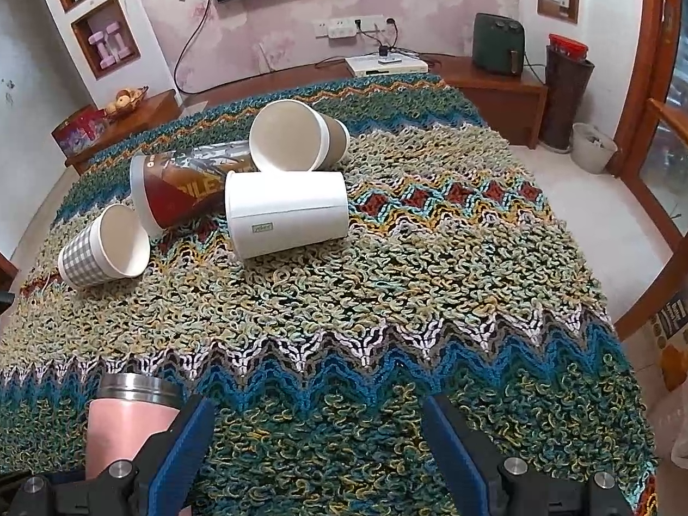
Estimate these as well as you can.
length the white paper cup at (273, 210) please around 85mm
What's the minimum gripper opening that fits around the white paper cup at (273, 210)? around 56mm
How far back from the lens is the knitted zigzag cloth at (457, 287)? around 227mm
